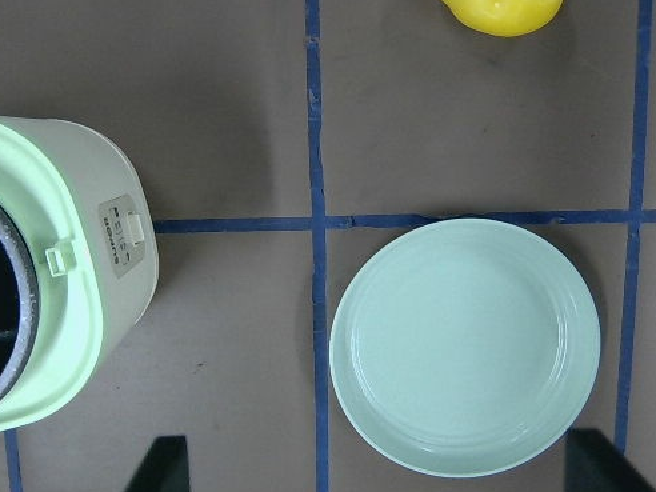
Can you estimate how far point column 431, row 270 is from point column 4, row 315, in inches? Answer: about 12 in
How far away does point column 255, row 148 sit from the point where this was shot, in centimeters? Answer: about 46 cm
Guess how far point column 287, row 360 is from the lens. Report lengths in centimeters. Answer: about 49 cm
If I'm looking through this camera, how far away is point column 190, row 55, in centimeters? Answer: about 44 cm
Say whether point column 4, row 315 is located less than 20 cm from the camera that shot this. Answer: no
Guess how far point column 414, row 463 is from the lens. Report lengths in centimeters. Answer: about 49 cm
